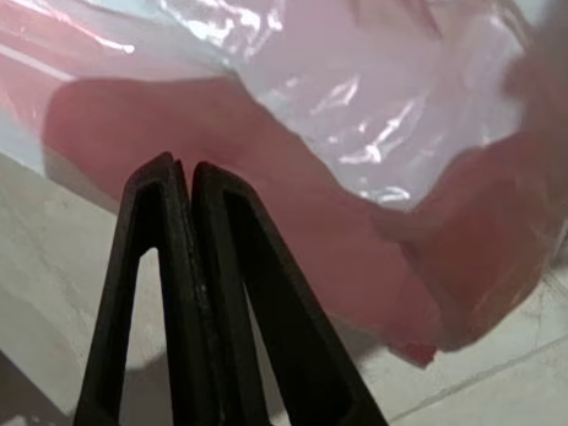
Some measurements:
Which object lies further away from the lens, the spot at (12, 361) or the spot at (7, 192)? The spot at (12, 361)
the depth at the spot at (556, 410) in m? 0.483 metres
Is the spot at (64, 378) farther from the camera than the spot at (557, 322)? Write 1 for yes and 0 for no. 1
